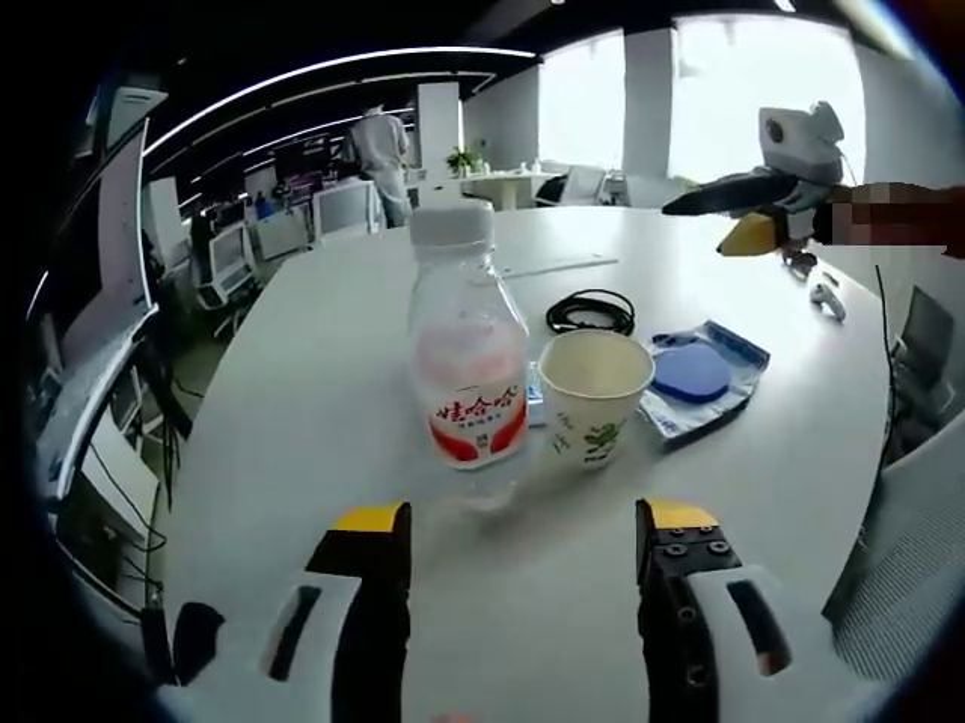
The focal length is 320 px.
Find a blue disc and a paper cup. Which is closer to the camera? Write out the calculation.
Blue disc: pixel (691, 375), depth ≈ 28.0 cm
Paper cup: pixel (594, 372), depth ≈ 20.8 cm
Comparison: 20.8 < 28.0
Closer to the camera: paper cup
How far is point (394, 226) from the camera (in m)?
2.34
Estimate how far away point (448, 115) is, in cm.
404.2
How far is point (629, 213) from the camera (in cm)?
105.6
